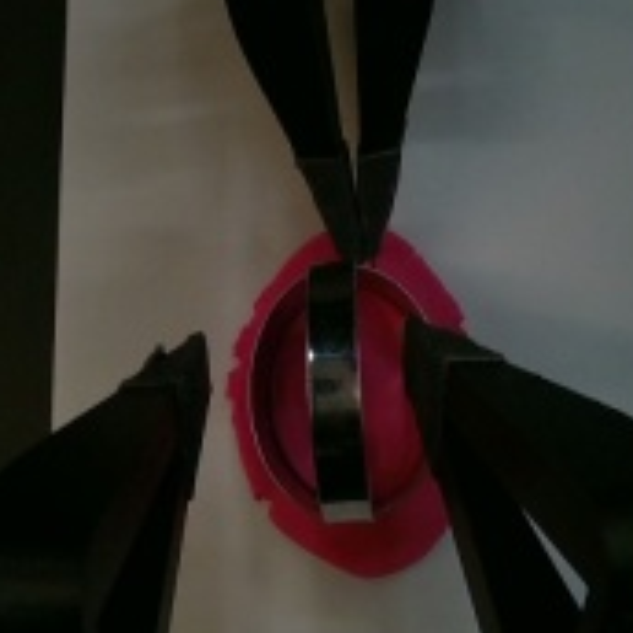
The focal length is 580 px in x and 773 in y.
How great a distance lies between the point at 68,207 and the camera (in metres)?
0.226

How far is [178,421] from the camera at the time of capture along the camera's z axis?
11.5 cm

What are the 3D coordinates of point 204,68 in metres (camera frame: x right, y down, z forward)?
(-0.045, -0.074, 0.225)

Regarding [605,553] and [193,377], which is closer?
[605,553]

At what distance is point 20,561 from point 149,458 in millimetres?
28

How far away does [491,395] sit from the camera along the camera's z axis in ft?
0.341

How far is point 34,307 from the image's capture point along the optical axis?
0.728 ft

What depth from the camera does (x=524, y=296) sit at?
20.2cm

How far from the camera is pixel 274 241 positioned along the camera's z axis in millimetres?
214

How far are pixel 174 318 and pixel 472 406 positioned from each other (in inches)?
5.29

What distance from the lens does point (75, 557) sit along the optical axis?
0.229 feet

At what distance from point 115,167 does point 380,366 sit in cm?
12.2

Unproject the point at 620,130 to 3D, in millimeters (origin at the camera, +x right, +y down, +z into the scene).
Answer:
(105, -48, 205)

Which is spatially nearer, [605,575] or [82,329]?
[605,575]

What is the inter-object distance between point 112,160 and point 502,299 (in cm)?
15.4

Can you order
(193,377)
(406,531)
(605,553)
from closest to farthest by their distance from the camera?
(605,553)
(193,377)
(406,531)

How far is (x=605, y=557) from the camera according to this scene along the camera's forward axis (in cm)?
7.4

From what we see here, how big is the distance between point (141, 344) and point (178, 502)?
0.106 metres

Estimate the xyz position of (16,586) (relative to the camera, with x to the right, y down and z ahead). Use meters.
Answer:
(-0.037, 0.025, 0.069)

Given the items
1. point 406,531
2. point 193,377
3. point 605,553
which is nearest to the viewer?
point 605,553

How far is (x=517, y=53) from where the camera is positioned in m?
0.211

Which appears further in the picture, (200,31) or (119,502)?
(200,31)

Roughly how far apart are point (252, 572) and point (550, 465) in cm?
14.0
